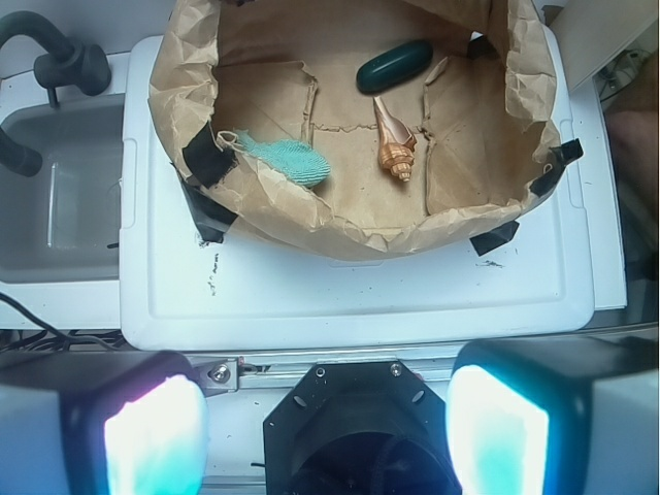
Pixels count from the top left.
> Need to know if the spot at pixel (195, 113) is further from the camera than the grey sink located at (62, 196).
No
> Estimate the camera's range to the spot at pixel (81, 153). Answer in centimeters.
37
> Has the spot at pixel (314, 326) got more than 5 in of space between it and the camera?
Yes
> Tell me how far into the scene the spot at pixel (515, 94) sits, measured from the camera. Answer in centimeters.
20
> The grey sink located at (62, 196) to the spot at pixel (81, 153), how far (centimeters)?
6
